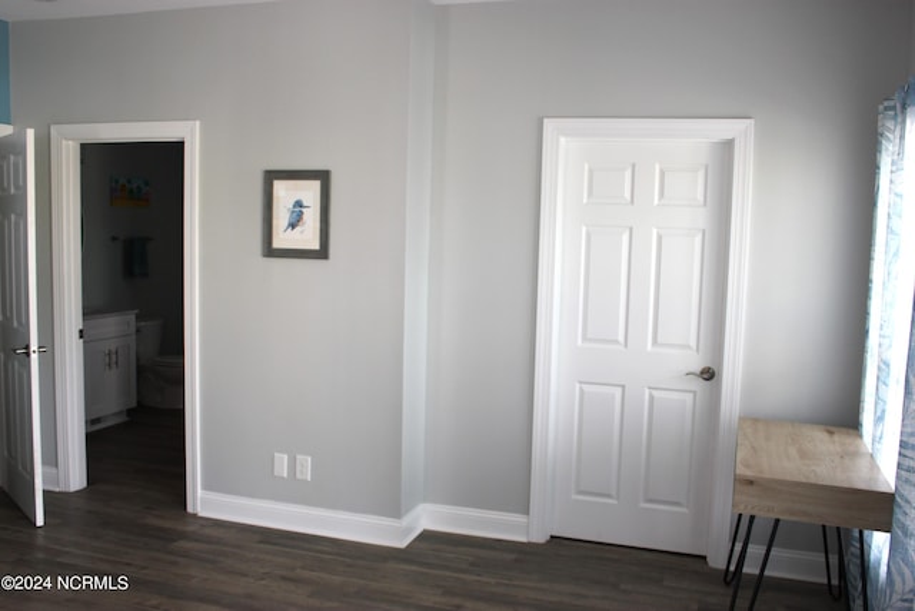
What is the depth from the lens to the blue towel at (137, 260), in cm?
680.1
